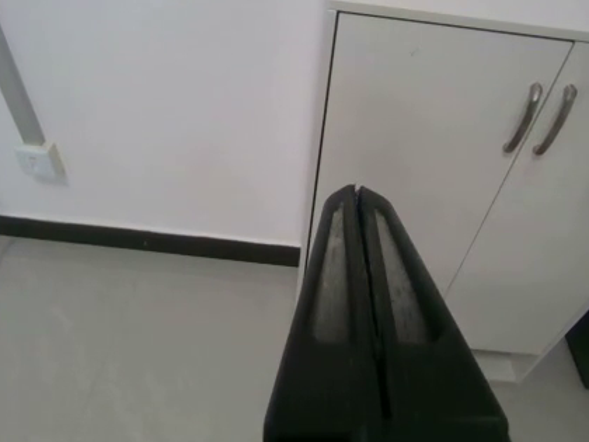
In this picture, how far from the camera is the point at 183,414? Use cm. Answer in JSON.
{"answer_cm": 89.0}
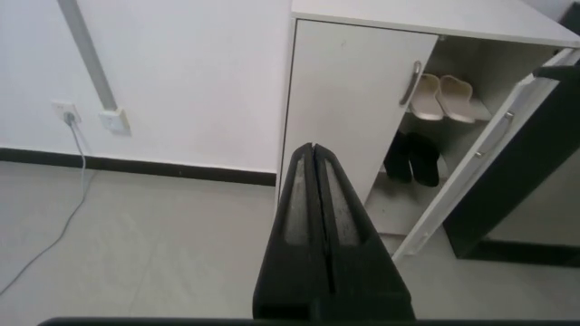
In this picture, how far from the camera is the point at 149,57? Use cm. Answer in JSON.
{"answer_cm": 81.2}
